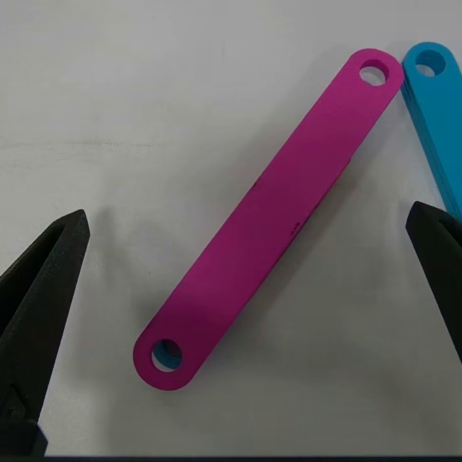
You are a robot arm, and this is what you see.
width (the pink bar) (centimetres) ... 1.9
